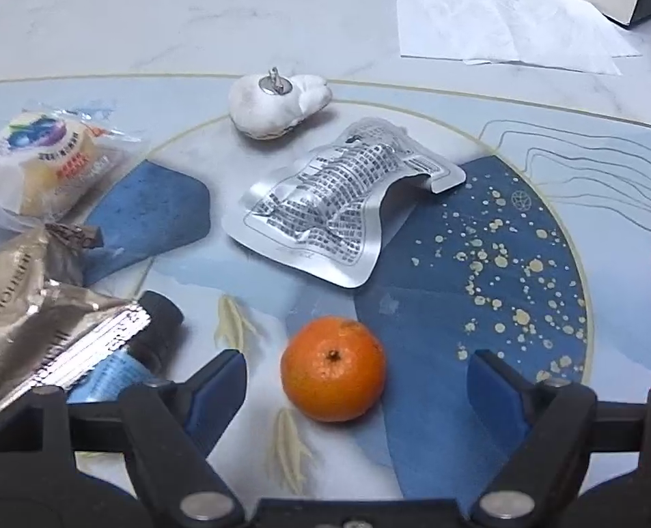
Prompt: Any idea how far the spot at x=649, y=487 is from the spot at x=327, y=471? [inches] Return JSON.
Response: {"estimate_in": 5.3}

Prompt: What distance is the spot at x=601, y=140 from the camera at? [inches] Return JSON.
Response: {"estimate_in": 10.6}

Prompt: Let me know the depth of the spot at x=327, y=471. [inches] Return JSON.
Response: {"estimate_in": 6.7}

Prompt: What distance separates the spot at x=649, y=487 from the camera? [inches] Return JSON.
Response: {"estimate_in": 2.1}

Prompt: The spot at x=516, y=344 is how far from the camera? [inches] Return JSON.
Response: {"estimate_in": 7.7}

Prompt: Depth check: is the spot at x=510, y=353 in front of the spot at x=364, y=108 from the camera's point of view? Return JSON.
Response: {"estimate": true}

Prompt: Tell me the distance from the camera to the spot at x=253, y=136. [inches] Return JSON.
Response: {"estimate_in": 10.3}

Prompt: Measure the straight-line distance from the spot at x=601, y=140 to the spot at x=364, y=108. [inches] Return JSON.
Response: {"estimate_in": 5.8}

